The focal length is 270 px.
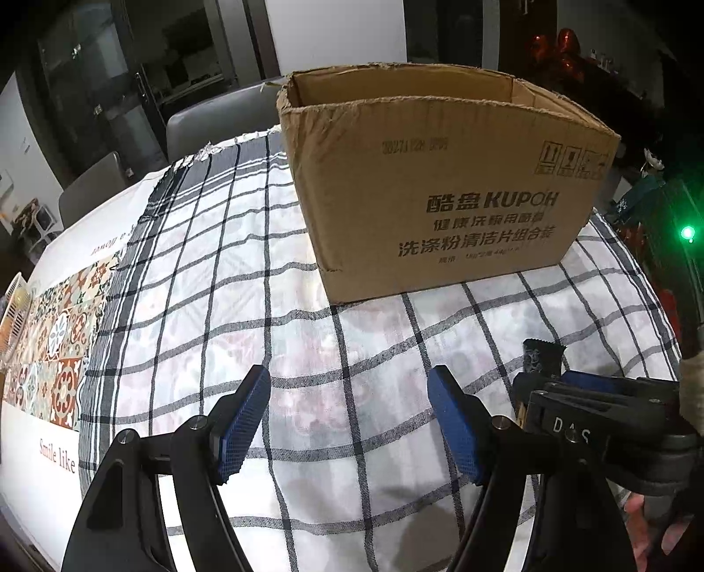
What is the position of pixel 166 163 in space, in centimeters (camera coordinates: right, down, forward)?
(-105.1, -78.1, 115.3)

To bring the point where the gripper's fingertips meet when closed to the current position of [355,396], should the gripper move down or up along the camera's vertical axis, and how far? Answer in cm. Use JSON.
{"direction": "down", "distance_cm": 3.0}

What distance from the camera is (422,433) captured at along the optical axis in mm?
154

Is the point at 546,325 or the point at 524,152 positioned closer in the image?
the point at 524,152

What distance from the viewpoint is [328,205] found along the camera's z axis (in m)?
0.130

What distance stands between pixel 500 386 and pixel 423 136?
16.4 cm

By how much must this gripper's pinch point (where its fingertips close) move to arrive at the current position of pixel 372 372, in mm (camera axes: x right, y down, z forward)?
(16, 15, 50)

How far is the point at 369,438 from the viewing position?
156 mm

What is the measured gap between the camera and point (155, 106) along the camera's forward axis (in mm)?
856

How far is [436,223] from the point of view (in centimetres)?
15.0

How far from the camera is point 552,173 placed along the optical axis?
118mm

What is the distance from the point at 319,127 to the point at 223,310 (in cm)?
18.2

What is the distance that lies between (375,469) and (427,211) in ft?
0.516

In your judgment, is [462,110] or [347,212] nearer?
[462,110]

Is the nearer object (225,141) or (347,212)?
(347,212)

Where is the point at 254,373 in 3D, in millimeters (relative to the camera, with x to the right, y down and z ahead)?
(-39, 30, 104)

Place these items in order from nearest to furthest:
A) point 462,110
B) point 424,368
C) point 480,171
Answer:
point 462,110 → point 480,171 → point 424,368

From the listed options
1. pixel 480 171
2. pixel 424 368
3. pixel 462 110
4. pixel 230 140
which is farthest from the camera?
pixel 230 140

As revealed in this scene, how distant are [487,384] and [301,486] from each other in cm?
14.2

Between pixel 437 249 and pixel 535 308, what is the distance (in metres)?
0.111

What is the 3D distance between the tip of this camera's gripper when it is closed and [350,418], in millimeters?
55

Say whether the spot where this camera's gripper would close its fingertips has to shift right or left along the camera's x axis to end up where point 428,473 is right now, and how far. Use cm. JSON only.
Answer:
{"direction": "right", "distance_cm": 5.0}

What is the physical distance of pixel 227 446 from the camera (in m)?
0.065

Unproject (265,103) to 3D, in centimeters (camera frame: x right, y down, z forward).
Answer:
(-19.0, -44.6, 47.5)

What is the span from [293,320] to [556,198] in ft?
0.716

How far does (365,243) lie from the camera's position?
156 millimetres

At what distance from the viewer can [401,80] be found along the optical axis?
7.06 inches
